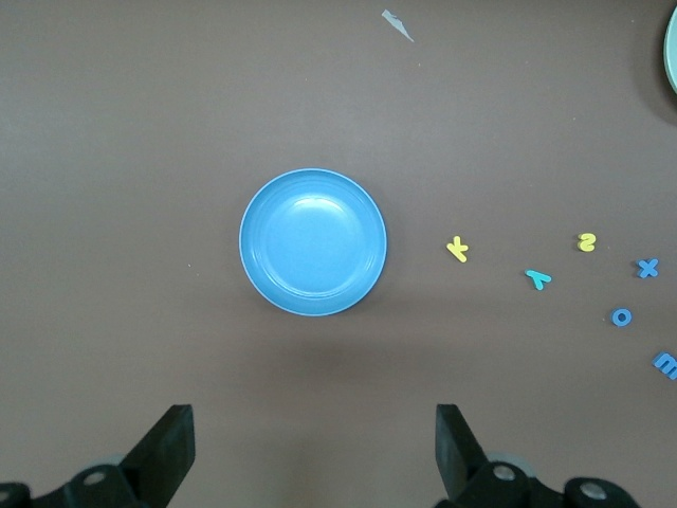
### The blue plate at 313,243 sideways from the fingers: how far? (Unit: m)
Left 0.029m

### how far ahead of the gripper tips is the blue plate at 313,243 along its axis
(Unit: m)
Around 0.406m

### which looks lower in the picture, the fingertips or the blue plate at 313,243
The fingertips

